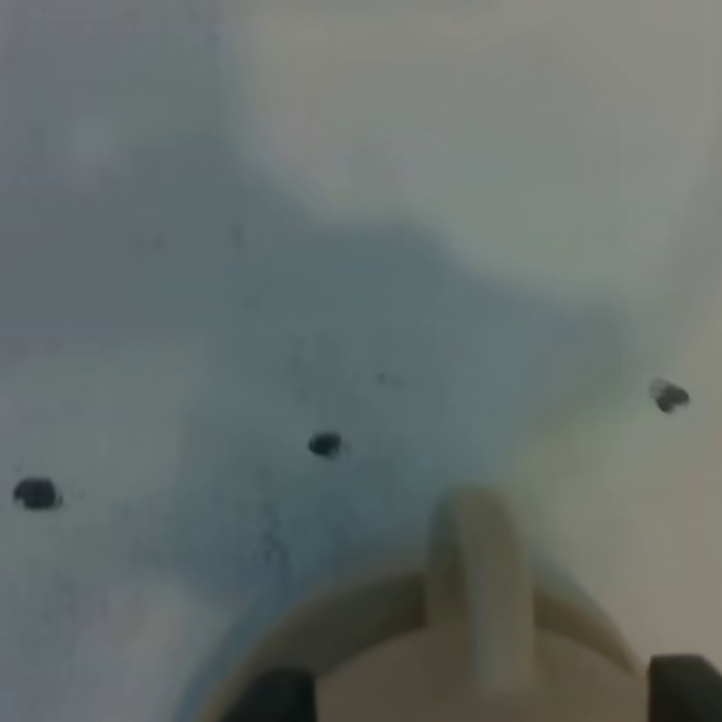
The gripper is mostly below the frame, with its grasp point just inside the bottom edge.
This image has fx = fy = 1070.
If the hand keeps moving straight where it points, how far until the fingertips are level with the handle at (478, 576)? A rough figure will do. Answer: The handle at (478, 576) is 6 centimeters ahead.
